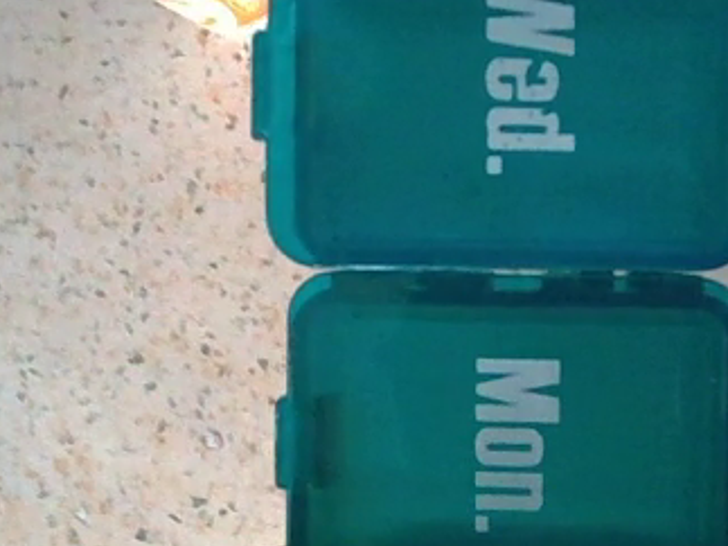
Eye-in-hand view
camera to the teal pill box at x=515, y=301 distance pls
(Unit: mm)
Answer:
Around 71 mm.
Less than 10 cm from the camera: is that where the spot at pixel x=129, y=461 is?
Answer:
no
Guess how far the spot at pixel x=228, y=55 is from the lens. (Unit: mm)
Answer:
Approximately 215 mm.
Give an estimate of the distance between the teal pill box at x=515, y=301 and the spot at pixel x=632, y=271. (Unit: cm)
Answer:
I get 1 cm.
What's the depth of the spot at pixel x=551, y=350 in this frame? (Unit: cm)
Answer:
The depth is 7 cm.
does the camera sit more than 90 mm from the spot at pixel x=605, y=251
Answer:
no
